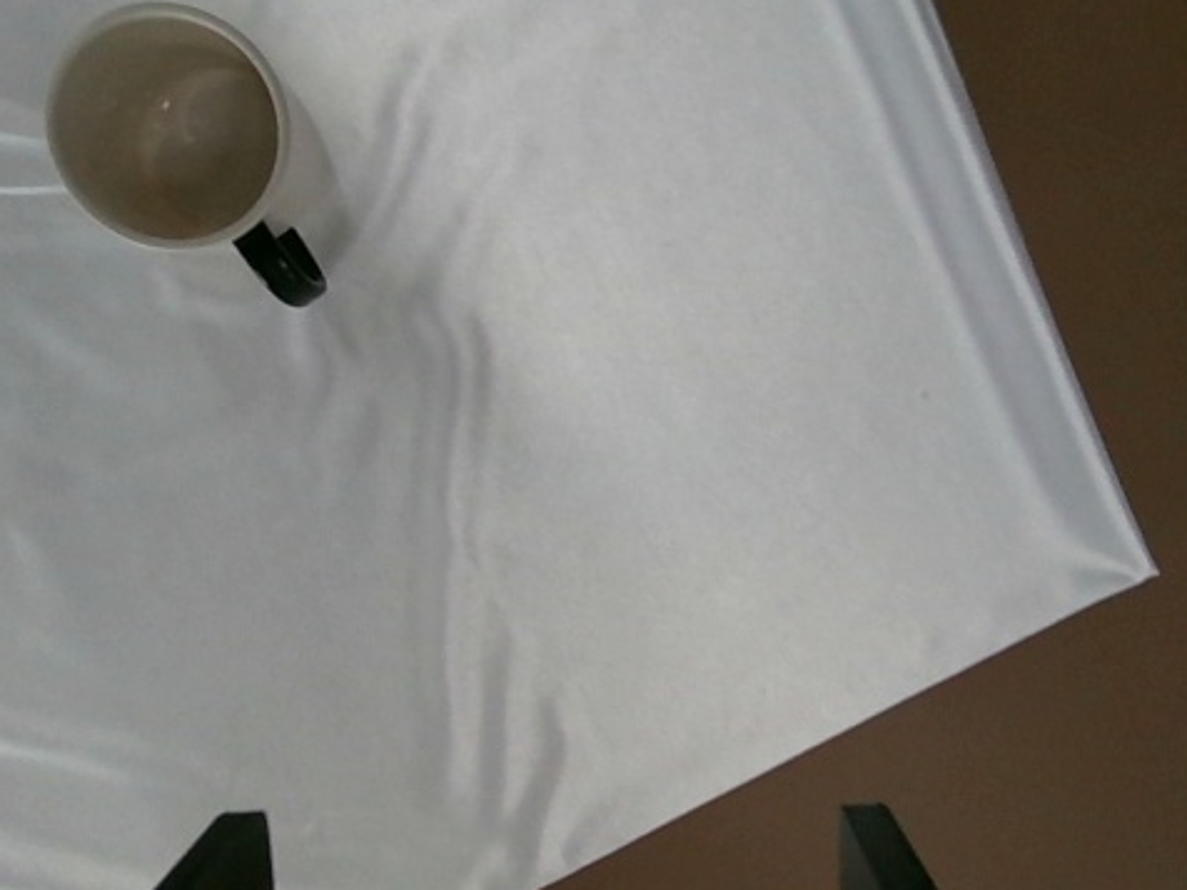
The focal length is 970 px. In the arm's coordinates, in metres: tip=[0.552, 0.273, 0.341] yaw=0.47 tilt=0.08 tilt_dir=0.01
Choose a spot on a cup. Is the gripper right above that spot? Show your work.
Cup: at (170, 123)
Where the gripper would land: (546, 485)
Offset right in the picture ≈ -0.175 m
Offset up in the picture ≈ 0.180 m
Picture right, in the arm's axes = (cos(yaw), sin(yaw)) = (cos(0.47), sin(0.47)) = (0.892, 0.453)
Picture up, in the arm's axes = (-sin(yaw), cos(yaw)) = (-0.453, 0.892)
Move = offset right × picture right + offset up × picture up = -0.175 × (0.892, 0.453) + 0.180 × (-0.453, 0.892) = (-0.238, 0.081) m
Goal = tip + move = (0.552, 0.273) + (-0.238, 0.081) = (0.314, 0.354) m
Distance to move = √((-0.238)² + 0.081²) = 0.251 m
Lined up (within 0.02 m)? 0.251 ≥ 0.02, so no
